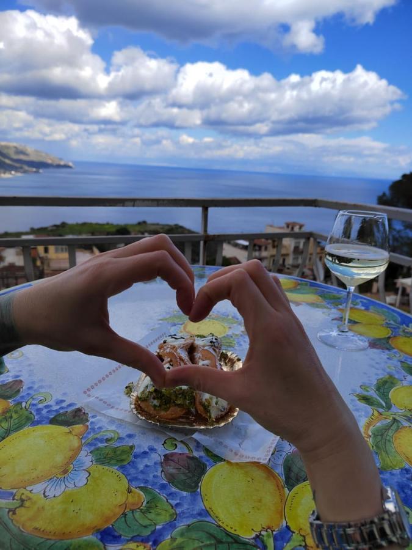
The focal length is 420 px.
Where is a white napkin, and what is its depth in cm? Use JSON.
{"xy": [215, 440], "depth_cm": 43.8}
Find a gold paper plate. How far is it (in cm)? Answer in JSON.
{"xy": [190, 417], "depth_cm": 46.2}
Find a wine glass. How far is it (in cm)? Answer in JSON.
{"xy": [355, 265], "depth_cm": 68.7}
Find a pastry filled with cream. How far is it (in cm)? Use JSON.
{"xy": [184, 394], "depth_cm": 47.0}
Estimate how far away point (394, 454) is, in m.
0.434
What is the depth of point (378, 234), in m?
0.679
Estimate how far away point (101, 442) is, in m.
0.431
